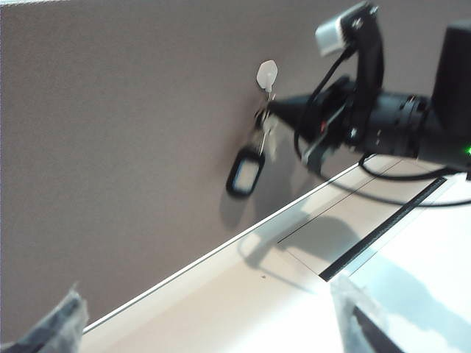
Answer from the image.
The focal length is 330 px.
**In this image, is the hexagonal hook less than 20cm from the tips of the fingers?
(a) Yes (b) No**
(b)

